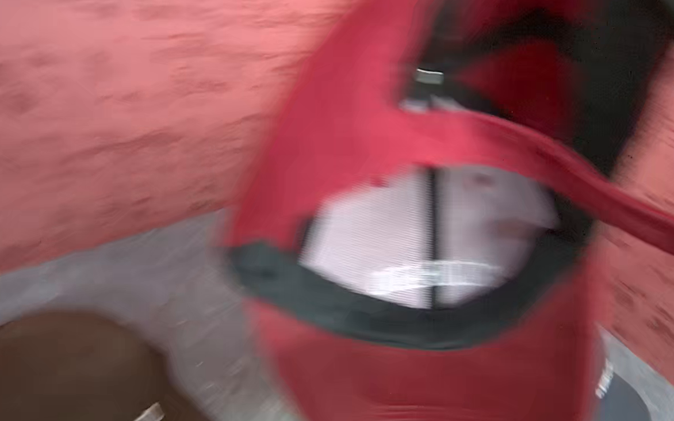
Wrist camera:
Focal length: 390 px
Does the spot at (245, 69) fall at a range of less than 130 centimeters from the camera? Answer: yes
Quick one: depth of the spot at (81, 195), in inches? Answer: About 20.1 inches from the camera.
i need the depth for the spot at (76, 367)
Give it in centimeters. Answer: It's about 31.0 centimeters away.
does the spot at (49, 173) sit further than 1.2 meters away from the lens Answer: no
